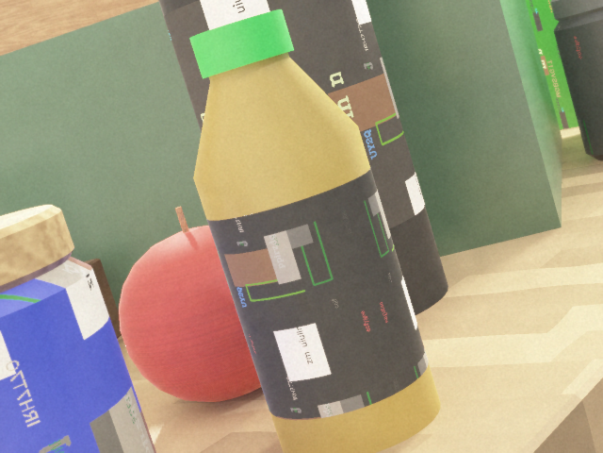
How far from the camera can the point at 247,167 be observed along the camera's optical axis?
0.307 m

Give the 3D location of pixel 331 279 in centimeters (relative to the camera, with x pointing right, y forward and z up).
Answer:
(0.9, 31.1, -1.6)

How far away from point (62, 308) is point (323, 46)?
20.2 cm

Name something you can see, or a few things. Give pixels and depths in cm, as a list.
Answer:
- bottle (306, 249): 30.9 cm

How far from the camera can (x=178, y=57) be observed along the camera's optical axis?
0.459 m

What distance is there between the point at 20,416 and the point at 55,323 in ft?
0.081

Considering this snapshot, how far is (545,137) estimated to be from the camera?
59.0 cm

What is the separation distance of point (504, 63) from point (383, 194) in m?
0.117

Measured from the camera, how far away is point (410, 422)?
323 mm

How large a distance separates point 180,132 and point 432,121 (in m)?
0.137

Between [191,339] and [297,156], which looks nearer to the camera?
[297,156]

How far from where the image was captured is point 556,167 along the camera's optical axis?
625mm

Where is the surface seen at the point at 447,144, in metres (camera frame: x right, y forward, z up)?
(0.074, 0.533, 0.042)

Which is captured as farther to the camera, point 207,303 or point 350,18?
point 350,18

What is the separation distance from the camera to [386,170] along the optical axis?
0.448 m

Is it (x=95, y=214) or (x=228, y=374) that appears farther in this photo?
(x=95, y=214)

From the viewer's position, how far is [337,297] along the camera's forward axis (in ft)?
1.024

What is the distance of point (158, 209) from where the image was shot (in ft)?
1.900
